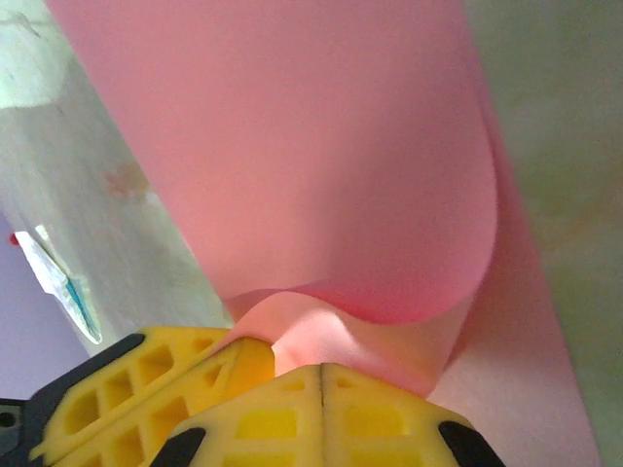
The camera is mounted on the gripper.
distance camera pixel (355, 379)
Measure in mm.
81 mm
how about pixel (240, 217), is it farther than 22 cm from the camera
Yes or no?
No
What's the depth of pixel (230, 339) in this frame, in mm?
109 mm
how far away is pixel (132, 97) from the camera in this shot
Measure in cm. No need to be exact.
11 cm
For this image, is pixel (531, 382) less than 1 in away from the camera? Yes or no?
No
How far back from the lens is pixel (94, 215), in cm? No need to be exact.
20 cm
